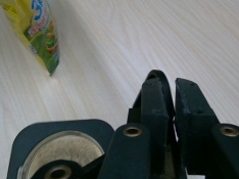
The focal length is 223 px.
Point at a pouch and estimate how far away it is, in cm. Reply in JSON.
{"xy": [29, 17], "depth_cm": 20.5}
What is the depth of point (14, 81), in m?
0.265
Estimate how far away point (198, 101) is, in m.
0.086
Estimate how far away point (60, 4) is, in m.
0.338
